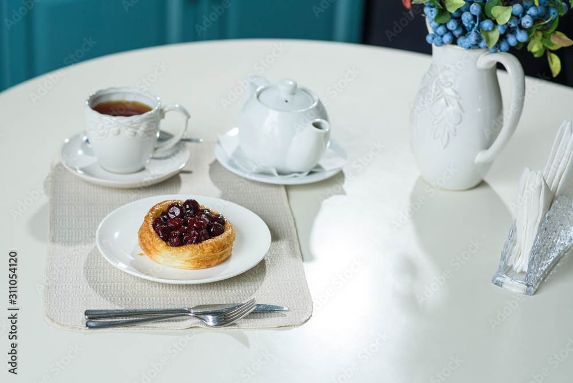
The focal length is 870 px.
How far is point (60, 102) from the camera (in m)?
1.385
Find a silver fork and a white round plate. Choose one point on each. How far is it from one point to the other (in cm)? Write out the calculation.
Silver fork: at (203, 317), depth ≈ 95.2 cm
White round plate: at (145, 268), depth ≈ 100.8 cm
Difference in the image plane ≈ 8.7 cm
Depth difference = 100.8 - 95.2 = 5.6 cm
Distance = sqrt(difference in the image plane^2 + depth difference^2) = sqrt(8.7^2 + 5.6^2) = 10.3 cm
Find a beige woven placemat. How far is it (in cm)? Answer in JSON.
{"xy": [130, 292], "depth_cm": 98.9}
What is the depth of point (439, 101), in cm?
115.4
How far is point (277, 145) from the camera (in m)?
1.185
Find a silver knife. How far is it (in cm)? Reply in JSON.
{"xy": [173, 310], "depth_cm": 95.2}
